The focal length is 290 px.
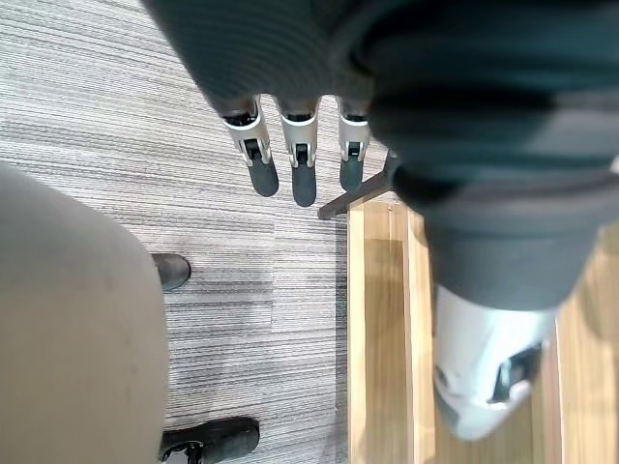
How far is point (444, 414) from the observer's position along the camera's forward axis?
0.287ft

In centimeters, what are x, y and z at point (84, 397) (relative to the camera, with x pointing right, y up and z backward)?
(-10.2, -6.8, -12.7)

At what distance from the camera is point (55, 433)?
111 mm

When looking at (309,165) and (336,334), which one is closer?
(309,165)

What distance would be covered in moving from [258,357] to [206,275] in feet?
0.561

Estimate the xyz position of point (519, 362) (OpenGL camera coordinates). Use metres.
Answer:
(0.045, -0.027, -0.066)

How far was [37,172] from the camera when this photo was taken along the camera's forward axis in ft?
1.404

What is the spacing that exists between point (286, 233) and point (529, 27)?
0.525m

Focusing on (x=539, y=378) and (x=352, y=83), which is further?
(x=539, y=378)

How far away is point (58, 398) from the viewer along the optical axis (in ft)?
0.378

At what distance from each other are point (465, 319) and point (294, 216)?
51.4cm

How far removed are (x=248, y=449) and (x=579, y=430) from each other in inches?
18.23

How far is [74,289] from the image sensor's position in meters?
0.135

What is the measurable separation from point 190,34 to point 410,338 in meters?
0.350

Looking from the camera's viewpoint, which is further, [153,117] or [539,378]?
[153,117]

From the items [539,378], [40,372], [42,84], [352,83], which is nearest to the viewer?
[352,83]

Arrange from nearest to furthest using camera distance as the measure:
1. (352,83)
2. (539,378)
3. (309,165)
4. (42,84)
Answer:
(352,83)
(309,165)
(539,378)
(42,84)

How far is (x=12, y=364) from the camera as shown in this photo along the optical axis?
0.103 m

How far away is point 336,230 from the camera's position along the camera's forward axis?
0.600m

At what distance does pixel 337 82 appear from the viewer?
0.071 meters

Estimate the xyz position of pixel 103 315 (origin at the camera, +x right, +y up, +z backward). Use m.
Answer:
(-0.107, -0.038, -0.147)

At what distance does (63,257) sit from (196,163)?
1.345 ft

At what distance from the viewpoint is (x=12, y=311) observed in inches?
4.24
